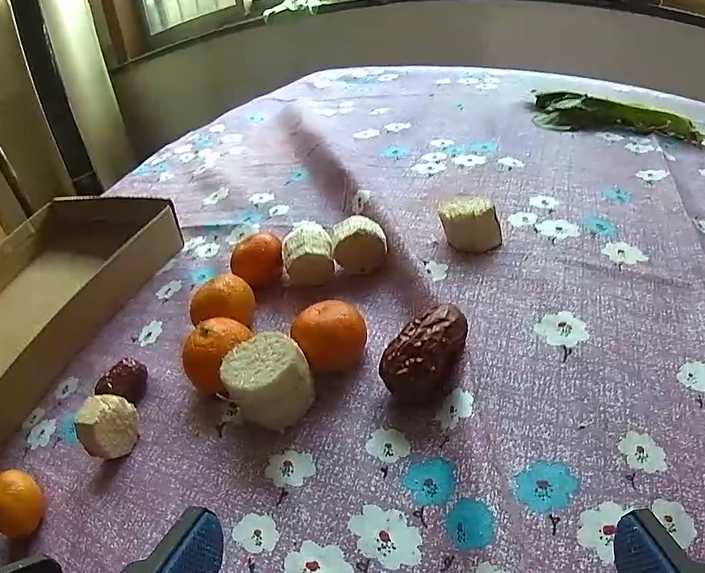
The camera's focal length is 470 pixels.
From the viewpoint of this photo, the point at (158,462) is 19.2 centimetres away.
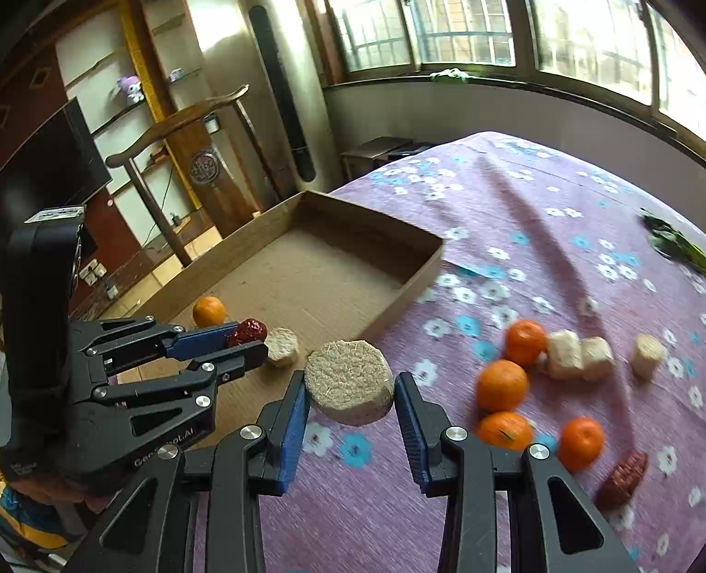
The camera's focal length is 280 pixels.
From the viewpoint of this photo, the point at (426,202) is 36.4 centimetres away.
